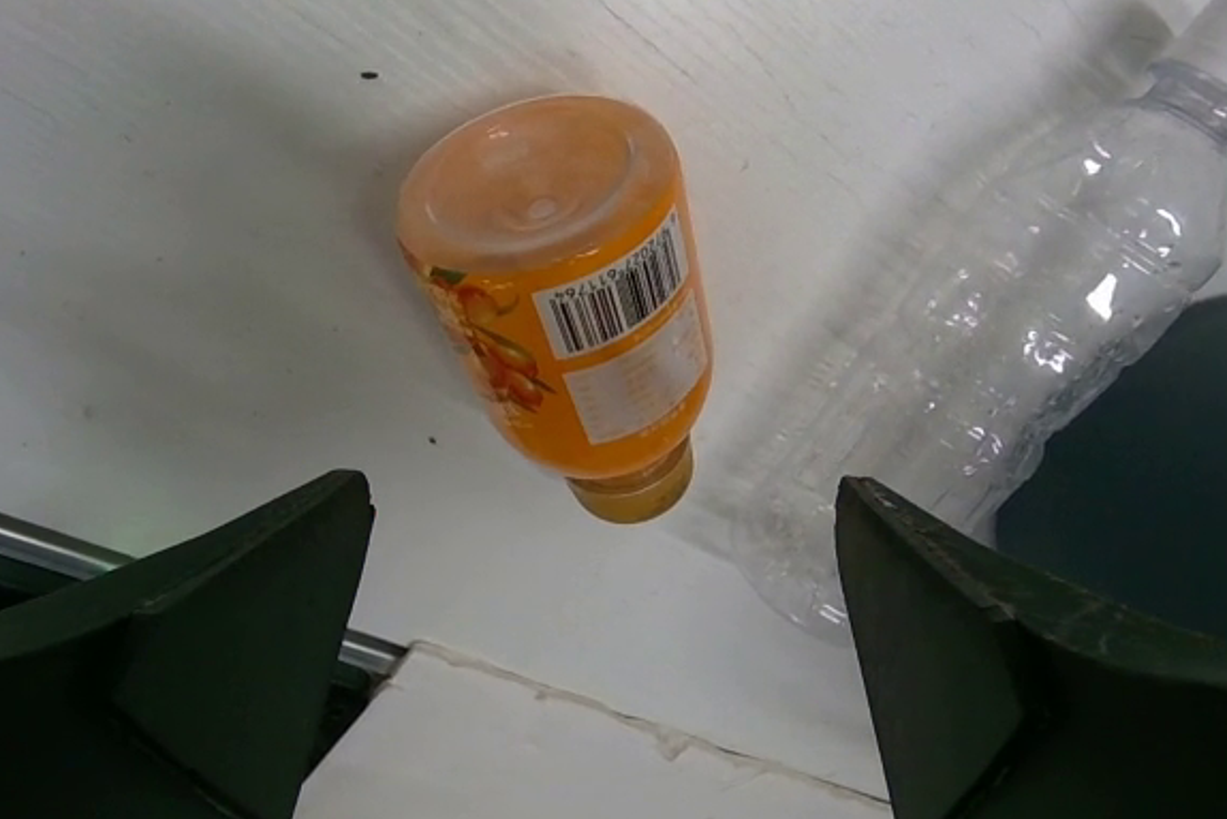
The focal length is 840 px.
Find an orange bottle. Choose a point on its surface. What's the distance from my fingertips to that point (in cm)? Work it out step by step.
Where the fingertips would meet: at (597, 494), depth ~ 14.9 cm
Orange bottle: at (546, 236), depth ~ 16.6 cm
Ahead = object depth - fingertip depth = 16.6 - 14.9 = 1.7 cm
Right of the fingertips ~ -1.1 cm
Down from the fingertips ~ -4.9 cm
Distance = sqrt(ahead**2 + right**2 + down**2) = sqrt(1.7**2 + (-1.1)**2 + (-4.9)**2) = 5.3 cm
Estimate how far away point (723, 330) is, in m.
0.266
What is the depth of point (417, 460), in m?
0.270
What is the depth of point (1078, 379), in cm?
22.9
